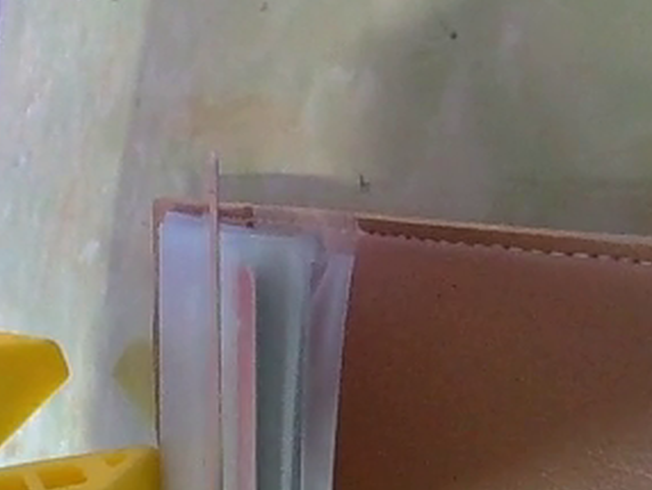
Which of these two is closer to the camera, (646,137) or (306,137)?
(646,137)

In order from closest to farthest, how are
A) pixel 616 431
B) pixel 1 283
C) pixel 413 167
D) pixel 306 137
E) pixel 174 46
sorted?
1. pixel 616 431
2. pixel 413 167
3. pixel 306 137
4. pixel 174 46
5. pixel 1 283

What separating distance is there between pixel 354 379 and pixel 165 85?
0.450 ft

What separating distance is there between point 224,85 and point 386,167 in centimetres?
7.5

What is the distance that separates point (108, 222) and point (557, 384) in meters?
0.218

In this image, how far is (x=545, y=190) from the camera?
11.3cm

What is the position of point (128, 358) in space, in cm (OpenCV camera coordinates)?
(-5.9, 3.4, 26.3)

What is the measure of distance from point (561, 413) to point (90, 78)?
0.267 meters

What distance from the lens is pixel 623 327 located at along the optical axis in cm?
9.2

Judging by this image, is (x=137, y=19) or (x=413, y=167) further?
(x=137, y=19)

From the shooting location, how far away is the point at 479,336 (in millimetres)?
110

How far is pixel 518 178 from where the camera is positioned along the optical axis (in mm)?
118

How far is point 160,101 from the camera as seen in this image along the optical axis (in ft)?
0.815

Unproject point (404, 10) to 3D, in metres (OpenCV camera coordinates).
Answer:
(0.012, -0.037, 0.142)

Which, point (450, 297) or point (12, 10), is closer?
point (450, 297)

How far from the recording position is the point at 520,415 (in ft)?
0.340

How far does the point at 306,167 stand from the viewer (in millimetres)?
169

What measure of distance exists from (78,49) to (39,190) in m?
0.087

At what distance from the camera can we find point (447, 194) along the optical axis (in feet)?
0.428

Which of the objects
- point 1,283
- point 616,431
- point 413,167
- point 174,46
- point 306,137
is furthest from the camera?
point 1,283

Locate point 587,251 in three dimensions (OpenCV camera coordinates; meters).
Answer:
(0.027, 0.001, 0.096)

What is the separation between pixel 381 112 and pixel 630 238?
0.204 ft

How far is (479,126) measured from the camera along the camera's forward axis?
4.92 inches
